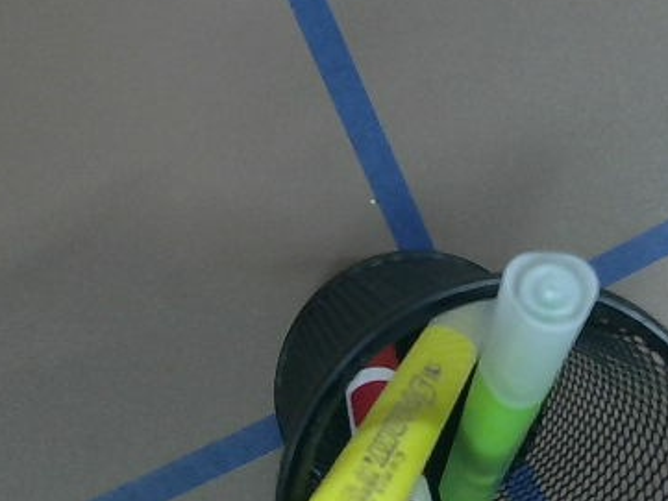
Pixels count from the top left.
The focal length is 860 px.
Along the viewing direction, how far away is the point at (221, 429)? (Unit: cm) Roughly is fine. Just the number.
25

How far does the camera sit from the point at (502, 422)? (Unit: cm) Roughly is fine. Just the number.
17

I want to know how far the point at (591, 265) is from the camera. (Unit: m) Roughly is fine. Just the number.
0.26

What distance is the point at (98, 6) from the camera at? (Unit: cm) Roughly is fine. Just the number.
24

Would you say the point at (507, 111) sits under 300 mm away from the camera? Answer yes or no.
Yes.

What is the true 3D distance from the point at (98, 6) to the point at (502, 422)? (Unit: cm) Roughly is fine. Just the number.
16

